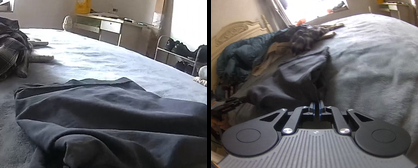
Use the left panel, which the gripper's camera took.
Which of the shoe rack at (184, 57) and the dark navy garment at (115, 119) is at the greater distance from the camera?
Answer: the shoe rack
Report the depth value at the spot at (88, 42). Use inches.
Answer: 50.3 in
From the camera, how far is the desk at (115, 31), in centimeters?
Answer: 213.7 cm
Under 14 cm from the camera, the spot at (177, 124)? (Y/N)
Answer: N
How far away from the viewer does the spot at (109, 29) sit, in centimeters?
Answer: 219.7 cm
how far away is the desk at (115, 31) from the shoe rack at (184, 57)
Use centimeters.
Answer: 70.6 cm
